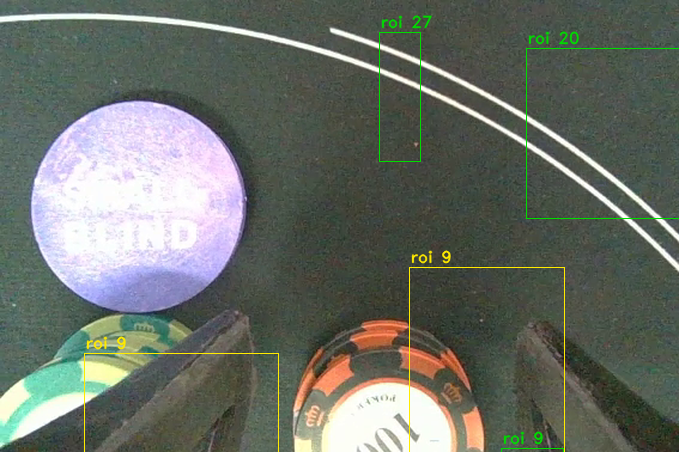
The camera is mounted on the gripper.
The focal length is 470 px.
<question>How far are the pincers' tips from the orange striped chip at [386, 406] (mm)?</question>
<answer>14 mm.</answer>
